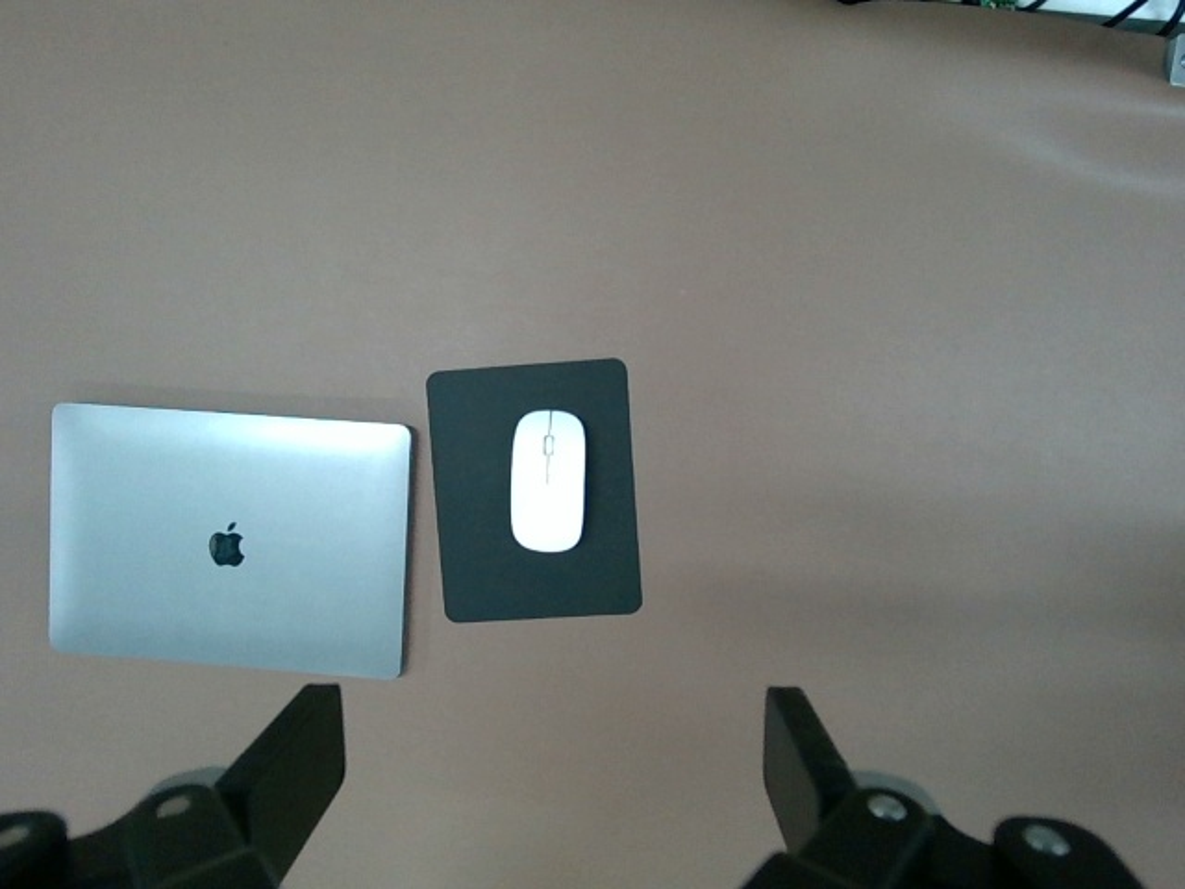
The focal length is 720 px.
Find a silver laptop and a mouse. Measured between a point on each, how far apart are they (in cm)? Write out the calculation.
Silver laptop: at (219, 538), depth ~ 58.9 cm
Mouse: at (548, 436), depth ~ 56.5 cm
Gap across the image ~ 28.6 cm
Depth gap = 58.9 - 56.5 = 2.4 cm
Total distance = sqrt(gap across the image**2 + depth gap**2) = sqrt(28.6**2 + 2.4**2) = 28.7 cm
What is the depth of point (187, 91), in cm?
58.2
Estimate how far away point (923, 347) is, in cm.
57.5
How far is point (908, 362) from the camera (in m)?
0.575
